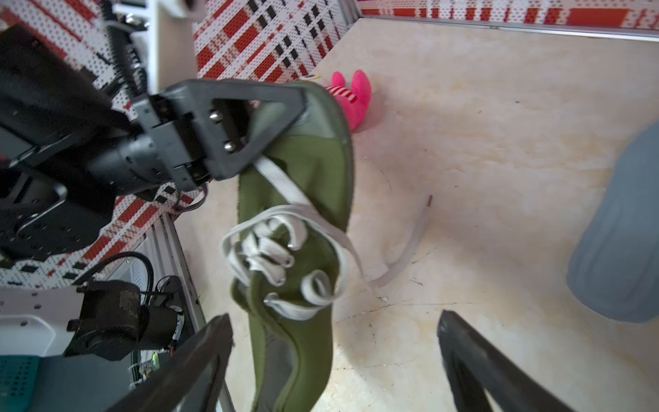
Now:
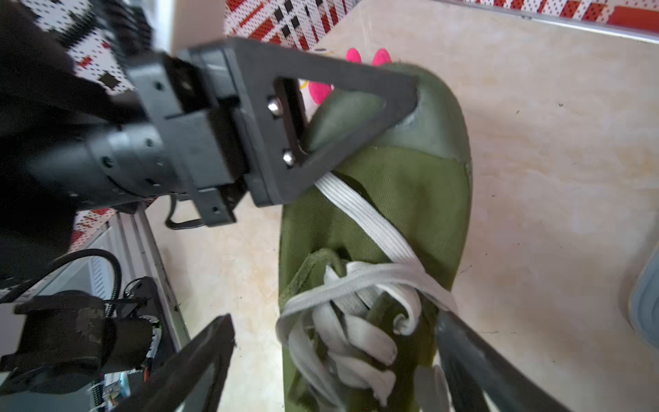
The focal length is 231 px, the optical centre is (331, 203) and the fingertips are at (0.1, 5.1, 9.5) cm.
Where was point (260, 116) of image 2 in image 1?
[206, 122]
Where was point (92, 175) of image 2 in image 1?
[121, 169]
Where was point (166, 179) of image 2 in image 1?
[162, 167]
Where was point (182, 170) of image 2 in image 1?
[164, 157]
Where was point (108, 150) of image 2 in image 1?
[129, 152]
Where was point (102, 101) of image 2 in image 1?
[125, 122]
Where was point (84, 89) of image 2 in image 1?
[116, 116]
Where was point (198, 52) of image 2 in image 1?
[170, 89]
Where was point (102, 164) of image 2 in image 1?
[127, 161]
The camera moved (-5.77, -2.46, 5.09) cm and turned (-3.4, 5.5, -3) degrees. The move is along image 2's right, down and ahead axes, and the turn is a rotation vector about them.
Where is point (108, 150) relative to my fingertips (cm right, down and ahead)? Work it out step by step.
Match in image 1: (129, 152)
Lens distortion: small, but non-square pixels can throw off triangulation
Estimated depth ≈ 11.6 cm
Right of the camera ≈ -11.2 cm
Down from the camera ≈ -2.5 cm
From the fingertips = (right, down, depth) − fingertips = (-11.2, -2.5, 11.6) − (0.1, 5.1, 9.5) = (-11.3, -7.6, 2.1) cm
Between the fingers? no
